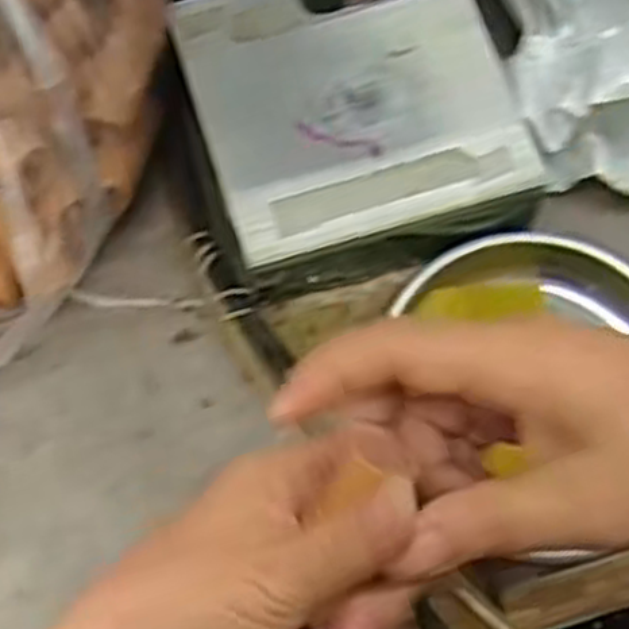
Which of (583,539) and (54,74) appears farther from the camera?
(54,74)

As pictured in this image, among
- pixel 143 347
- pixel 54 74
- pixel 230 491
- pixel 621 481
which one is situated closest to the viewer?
pixel 621 481

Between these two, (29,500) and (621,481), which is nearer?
(621,481)

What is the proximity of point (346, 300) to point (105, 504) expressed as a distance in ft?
0.428

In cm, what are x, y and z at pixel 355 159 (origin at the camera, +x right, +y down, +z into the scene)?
(1.6, -6.0, 41.4)

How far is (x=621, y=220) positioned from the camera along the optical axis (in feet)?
1.486

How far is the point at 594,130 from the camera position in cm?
44.5

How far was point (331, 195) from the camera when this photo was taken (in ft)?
1.336

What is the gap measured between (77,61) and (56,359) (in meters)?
0.119

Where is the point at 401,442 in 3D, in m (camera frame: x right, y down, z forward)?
(0.026, 0.039, 0.318)

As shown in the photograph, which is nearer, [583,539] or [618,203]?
[583,539]

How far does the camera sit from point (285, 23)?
0.432m

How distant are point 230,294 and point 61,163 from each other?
0.276 feet

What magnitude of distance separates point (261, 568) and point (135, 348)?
17.1 cm

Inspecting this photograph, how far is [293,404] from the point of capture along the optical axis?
0.287 metres

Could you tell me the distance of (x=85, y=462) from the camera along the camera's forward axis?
0.417m

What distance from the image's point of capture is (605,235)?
449 millimetres

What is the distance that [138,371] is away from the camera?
42.9 cm

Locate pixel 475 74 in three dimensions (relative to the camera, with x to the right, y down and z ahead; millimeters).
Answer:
(65, -96, 428)

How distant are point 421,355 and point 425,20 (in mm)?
202

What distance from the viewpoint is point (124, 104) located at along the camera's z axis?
1.343 feet

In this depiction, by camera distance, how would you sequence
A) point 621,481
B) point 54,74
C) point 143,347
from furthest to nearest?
point 143,347, point 54,74, point 621,481

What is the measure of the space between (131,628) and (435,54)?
25.9 cm
